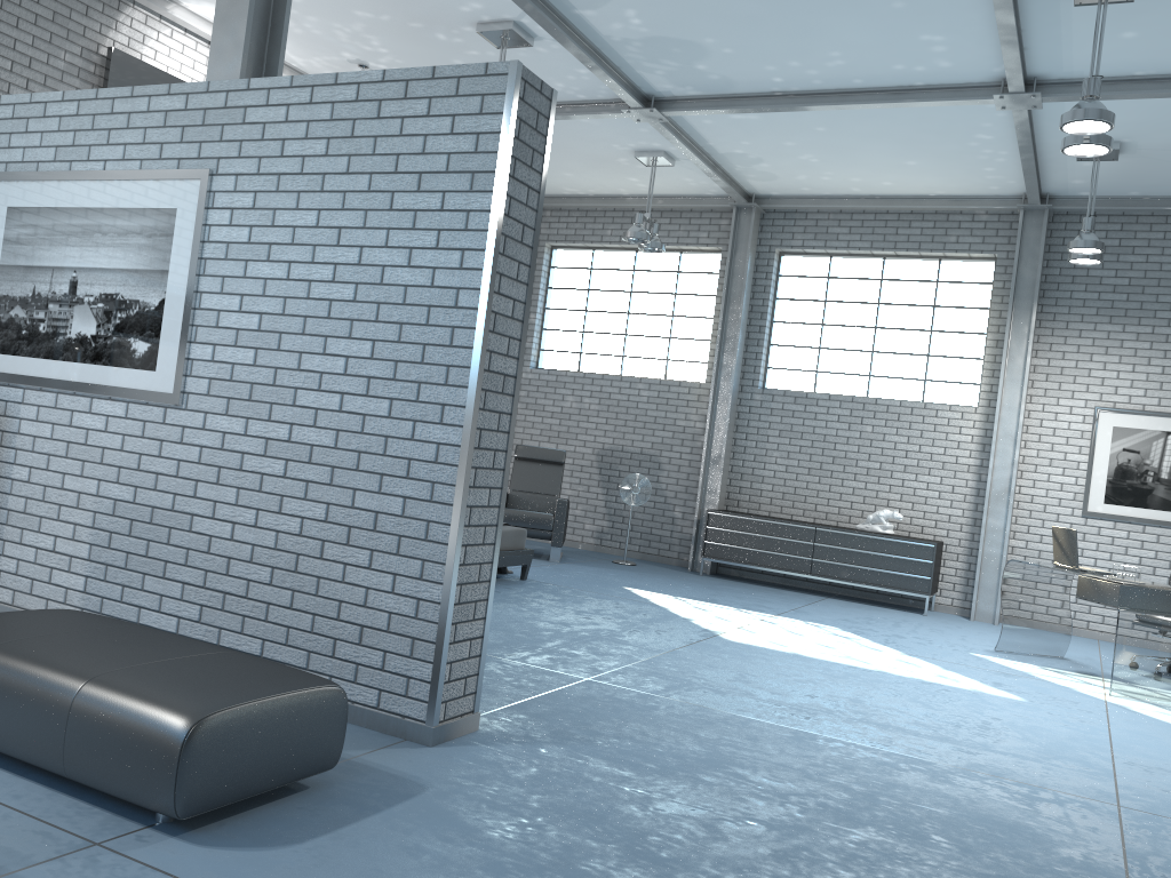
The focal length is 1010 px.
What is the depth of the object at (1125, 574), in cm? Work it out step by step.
Opposite edges: (1104, 571), (1140, 575)
Physical size ≈ 23.5 cm
Size in pixels = √((1140 − 1104)² + (575 − 571)²) = 36 px
Distance from the camera = focal length × physical size / size in pixels = 1010 × 23.5 / 36 = 659.3 cm
